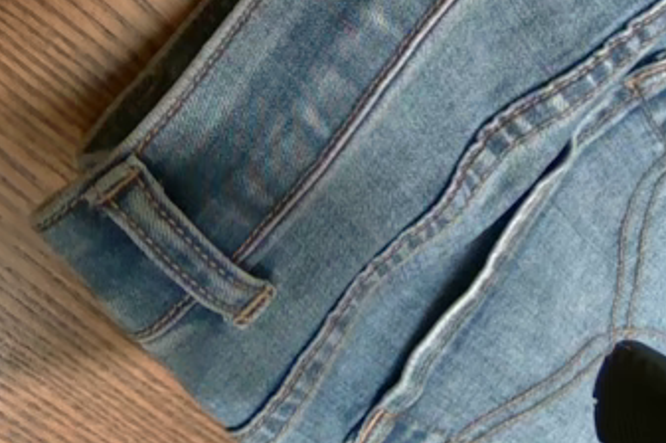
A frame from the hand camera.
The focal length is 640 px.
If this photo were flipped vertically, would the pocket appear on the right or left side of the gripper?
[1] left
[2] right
2
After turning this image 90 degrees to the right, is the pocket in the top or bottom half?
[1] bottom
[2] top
1
